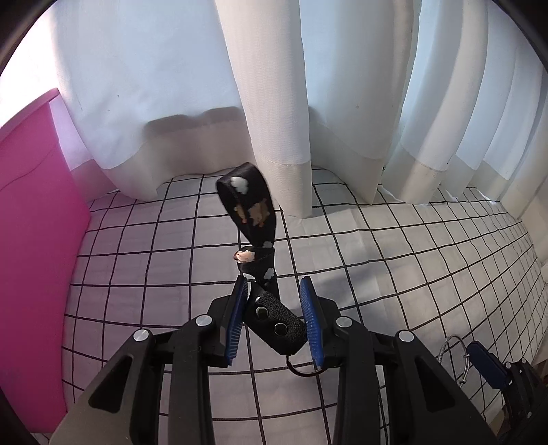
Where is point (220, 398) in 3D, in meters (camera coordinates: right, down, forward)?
(-0.036, 0.115, 0.104)

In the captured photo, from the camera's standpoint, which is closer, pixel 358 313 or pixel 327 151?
pixel 358 313

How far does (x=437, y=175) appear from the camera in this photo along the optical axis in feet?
0.684

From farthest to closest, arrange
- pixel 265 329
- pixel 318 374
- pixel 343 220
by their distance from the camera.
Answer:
pixel 343 220, pixel 318 374, pixel 265 329

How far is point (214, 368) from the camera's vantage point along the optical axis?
119 mm

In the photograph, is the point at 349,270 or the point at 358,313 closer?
the point at 358,313

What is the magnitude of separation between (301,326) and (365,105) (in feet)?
0.608

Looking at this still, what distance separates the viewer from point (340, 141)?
207mm

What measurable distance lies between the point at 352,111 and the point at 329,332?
187mm

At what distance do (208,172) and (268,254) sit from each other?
0.205 m

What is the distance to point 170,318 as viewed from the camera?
14.1 cm

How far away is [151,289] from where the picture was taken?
0.506 feet

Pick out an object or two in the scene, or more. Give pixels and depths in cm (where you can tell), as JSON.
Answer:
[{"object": "black key strap", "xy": [251, 212], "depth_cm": 10.2}, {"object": "pink box", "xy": [30, 239]}, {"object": "metal ring", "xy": [301, 368]}]

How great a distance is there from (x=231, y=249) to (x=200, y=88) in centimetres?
19.0

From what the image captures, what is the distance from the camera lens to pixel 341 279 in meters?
0.173

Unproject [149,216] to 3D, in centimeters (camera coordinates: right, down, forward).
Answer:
(-14.4, -1.4, 21.1)

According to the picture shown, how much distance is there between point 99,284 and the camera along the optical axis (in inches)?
5.83

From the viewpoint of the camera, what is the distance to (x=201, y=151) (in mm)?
252
